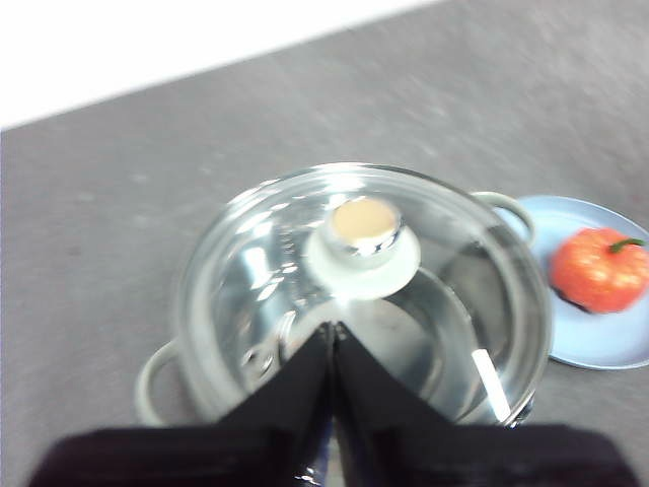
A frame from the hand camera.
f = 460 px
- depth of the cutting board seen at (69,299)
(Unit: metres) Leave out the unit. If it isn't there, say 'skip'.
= skip
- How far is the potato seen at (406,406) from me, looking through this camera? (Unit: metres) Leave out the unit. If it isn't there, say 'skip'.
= skip
